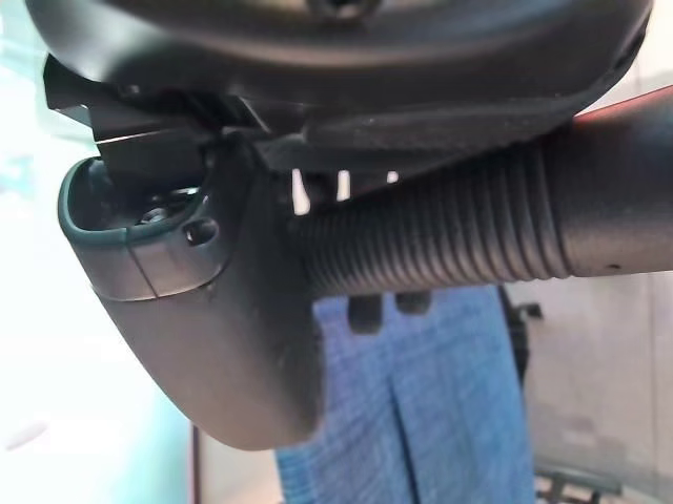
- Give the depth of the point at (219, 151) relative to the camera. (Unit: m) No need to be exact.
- about 0.06 metres
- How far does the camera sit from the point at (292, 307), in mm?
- about 78 millimetres
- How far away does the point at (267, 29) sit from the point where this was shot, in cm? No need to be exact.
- about 4 centimetres
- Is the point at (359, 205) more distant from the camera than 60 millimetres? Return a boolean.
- true
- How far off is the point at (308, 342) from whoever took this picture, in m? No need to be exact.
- about 0.09 metres
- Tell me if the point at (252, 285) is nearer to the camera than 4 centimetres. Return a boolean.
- false
